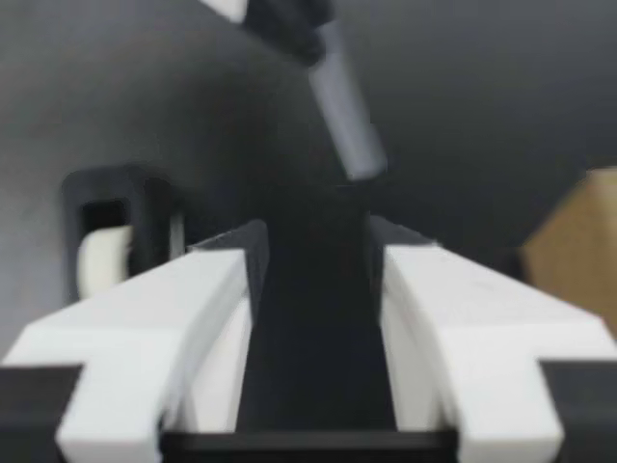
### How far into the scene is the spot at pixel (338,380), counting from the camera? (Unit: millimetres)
Roughly 364 millimetres from the viewpoint.

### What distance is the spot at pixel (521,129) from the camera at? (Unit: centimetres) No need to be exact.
I'd say 40 centimetres.

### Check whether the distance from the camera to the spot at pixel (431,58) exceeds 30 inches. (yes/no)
no

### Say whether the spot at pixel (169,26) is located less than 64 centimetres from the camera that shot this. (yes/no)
yes

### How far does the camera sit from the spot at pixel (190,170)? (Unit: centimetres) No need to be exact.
The spot at pixel (190,170) sits about 41 centimetres away.

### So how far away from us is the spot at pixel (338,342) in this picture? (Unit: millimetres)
I'd say 370 millimetres.

